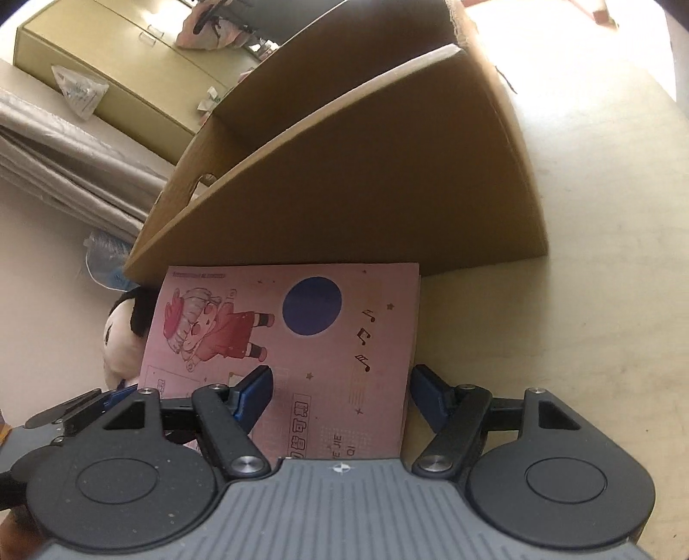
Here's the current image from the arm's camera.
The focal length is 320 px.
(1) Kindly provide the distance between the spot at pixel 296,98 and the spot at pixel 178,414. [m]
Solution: roughly 0.362 m
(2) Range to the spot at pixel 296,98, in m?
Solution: About 0.327 m.
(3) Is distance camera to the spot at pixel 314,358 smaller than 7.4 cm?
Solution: no
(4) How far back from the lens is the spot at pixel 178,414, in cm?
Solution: About 7.9 cm from the camera.
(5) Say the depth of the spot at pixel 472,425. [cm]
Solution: Roughly 7.1 cm.
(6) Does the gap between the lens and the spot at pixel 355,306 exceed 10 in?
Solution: no
